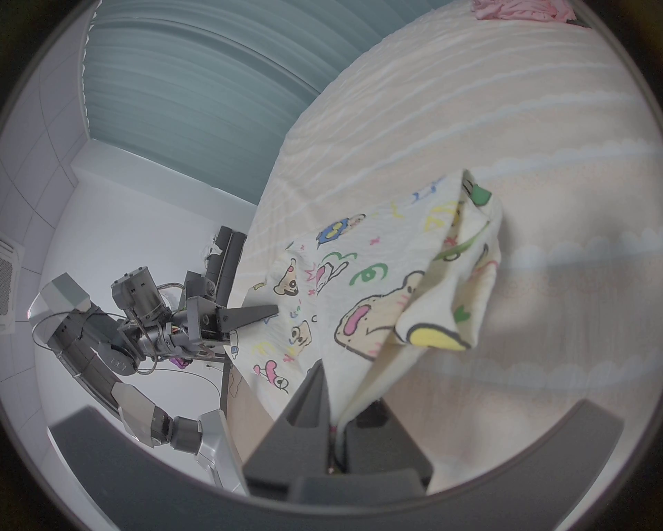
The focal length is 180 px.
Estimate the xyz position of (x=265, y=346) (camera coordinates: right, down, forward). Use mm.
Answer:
(-76, 94, 190)

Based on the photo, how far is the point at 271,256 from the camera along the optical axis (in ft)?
1.46

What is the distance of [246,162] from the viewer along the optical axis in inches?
62.76

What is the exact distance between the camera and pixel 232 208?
205.5 centimetres

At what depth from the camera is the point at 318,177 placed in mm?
374

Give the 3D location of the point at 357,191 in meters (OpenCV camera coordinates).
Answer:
(0.039, -0.109, 0.247)

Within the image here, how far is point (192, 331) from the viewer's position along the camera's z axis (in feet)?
0.49

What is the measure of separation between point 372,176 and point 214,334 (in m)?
0.28

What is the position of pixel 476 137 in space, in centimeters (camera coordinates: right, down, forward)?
(14.4, -12.8, 12.2)

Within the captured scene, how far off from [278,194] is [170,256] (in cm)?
195.3

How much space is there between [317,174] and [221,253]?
6.451 ft

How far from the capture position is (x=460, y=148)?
135 mm

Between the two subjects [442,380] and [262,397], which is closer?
[442,380]

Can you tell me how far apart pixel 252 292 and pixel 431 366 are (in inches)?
8.10

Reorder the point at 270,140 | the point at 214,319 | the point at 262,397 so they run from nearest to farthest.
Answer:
the point at 214,319, the point at 262,397, the point at 270,140

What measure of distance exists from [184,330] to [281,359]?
12.5cm

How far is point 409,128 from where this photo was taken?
0.20 meters

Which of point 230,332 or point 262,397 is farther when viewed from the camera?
point 262,397

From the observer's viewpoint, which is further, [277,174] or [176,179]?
[176,179]

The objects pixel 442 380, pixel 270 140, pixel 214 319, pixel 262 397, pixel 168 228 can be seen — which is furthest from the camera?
pixel 168 228

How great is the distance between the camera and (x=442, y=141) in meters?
0.15

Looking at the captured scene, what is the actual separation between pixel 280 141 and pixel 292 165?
3.663 ft

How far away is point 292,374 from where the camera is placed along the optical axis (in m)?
0.18
